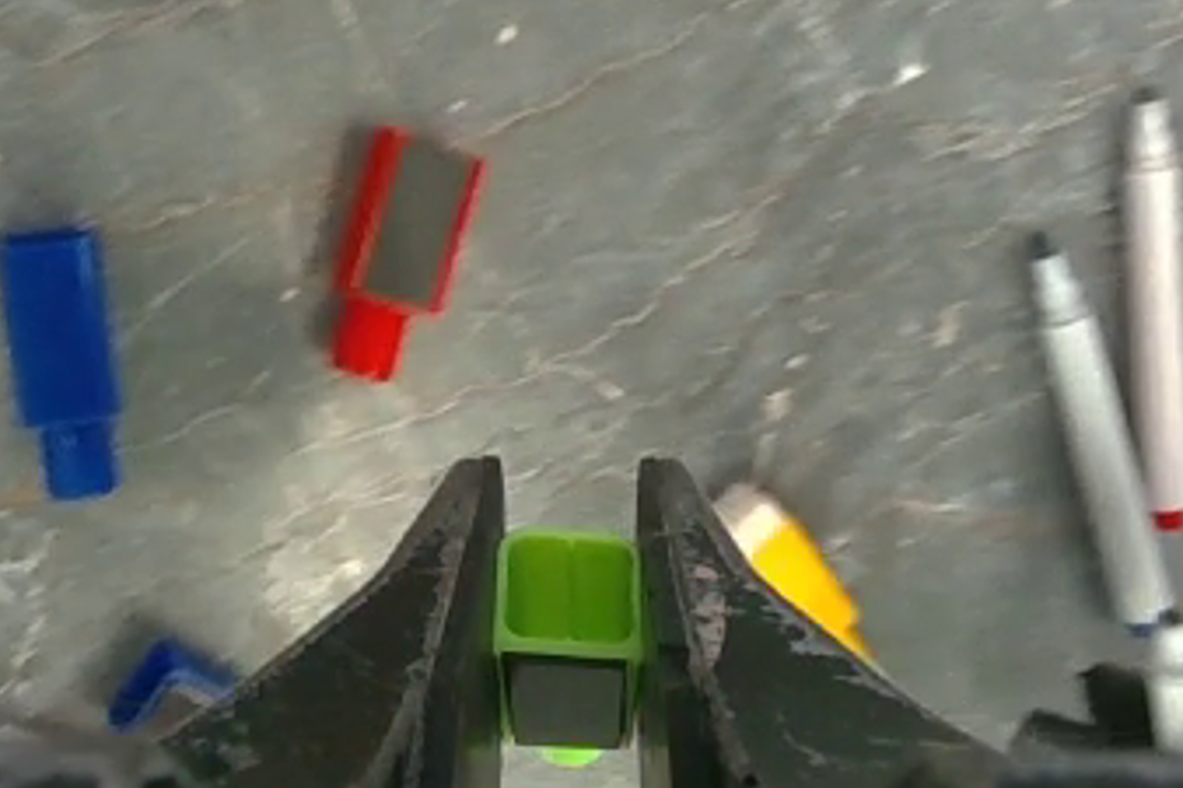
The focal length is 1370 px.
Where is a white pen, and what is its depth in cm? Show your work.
Position in the image: (1149, 148)
Endpoints: (1145, 89), (1170, 529)
Span in pixels = sqrt((1170 - 1145)^2 + (529 - 89)^2) = 441 px
Physical span: about 8.4 cm
Depth = focal length * physical span / span in pixels = 1370 * 8.4 / 441 = 26.1 cm
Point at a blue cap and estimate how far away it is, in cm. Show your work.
Position in the image: (47, 271)
Endpoints: (44, 233), (81, 500)
Span in pixels = sqrt((81 - 44)^2 + (500 - 233)^2) = 270 px
Physical span: about 3.4 cm
Depth = focal length * physical span / span in pixels = 1370 * 3.4 / 270 = 17.3 cm
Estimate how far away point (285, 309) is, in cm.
18.7
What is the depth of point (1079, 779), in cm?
3.4
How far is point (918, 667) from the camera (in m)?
0.250
